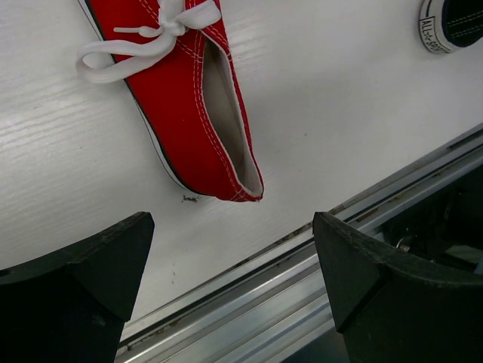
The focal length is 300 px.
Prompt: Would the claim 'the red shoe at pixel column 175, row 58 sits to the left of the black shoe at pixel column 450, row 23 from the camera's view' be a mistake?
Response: no

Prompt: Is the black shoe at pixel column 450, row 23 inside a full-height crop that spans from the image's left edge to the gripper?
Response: no

